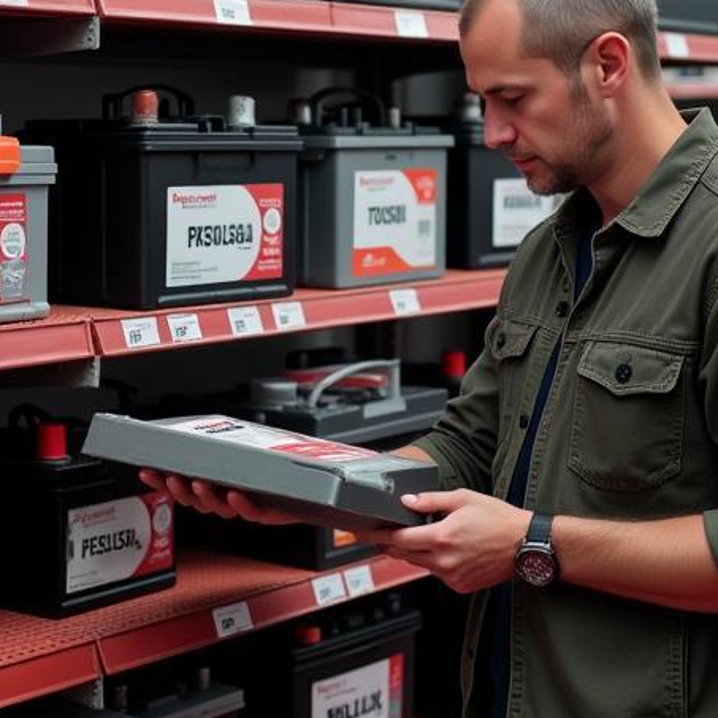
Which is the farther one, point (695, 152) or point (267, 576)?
point (267, 576)

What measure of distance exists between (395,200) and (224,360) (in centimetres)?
69

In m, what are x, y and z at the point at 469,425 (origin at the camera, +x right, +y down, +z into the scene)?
(0.15, 0.09, 2.21)

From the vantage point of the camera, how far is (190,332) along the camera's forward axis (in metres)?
2.58

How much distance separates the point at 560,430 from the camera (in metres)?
1.88

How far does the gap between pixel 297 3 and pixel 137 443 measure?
3.25 ft

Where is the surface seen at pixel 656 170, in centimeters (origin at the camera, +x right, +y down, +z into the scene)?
(35, -22, 186)

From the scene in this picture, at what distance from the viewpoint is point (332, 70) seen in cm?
377

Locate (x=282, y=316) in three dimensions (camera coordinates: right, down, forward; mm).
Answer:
(-132, -75, 2750)

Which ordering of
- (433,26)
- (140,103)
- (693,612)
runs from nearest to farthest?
(693,612)
(140,103)
(433,26)

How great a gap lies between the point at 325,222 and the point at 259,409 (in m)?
0.37

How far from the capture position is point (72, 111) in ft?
10.4

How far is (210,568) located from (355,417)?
0.38 meters

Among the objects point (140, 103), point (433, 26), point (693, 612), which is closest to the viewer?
point (693, 612)

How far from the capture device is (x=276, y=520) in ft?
6.69

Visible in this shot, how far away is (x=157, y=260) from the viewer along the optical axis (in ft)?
8.43

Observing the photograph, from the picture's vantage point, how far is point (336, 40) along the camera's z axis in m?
3.53

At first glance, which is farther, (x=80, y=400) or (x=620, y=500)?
(x=80, y=400)

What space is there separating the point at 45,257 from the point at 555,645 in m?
1.01

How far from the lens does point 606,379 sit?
1817 mm

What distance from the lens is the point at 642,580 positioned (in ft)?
5.73

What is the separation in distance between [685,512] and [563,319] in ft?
0.93

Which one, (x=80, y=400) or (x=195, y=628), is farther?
(x=80, y=400)
